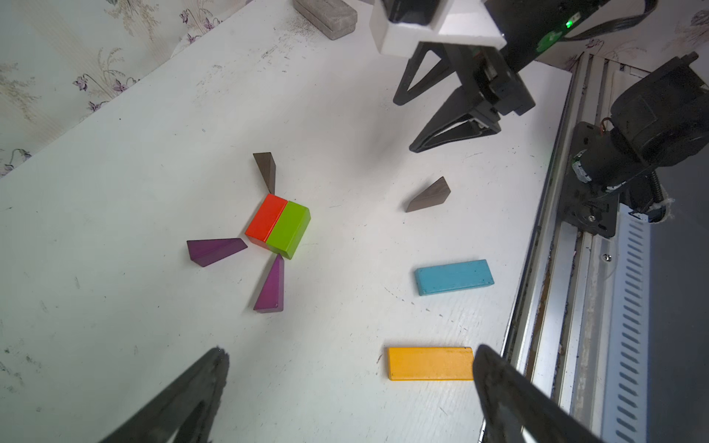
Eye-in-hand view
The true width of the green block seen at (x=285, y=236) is 0.04m.
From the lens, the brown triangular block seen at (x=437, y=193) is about 0.34m away.
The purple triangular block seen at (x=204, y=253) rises 0.03m from the work surface.
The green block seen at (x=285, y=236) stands 0.03m high.
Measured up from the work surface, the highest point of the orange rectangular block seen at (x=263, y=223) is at 0.03m.
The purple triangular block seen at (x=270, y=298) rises 0.03m from the work surface.
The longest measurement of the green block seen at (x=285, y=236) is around 0.06m.
